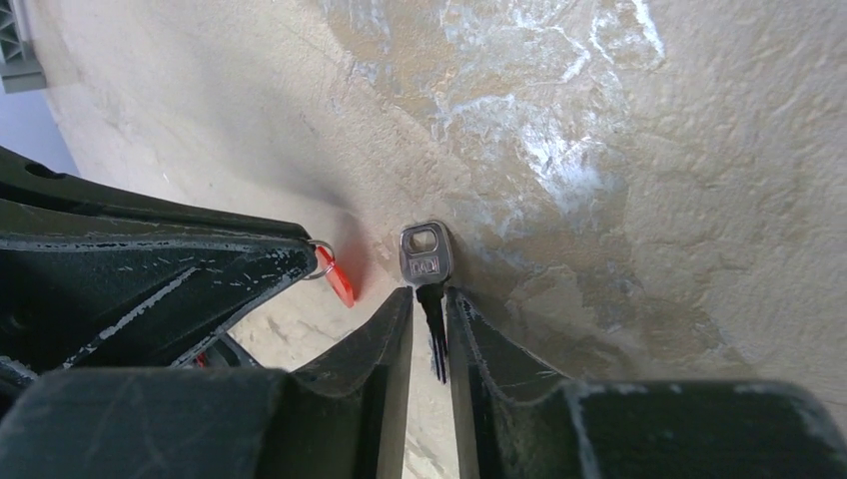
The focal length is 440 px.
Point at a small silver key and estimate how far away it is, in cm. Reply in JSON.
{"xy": [424, 239], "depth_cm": 14.7}
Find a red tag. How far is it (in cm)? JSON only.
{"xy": [337, 278], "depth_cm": 19.1}
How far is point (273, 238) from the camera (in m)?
0.142
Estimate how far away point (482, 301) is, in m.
0.144
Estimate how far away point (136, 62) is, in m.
0.249
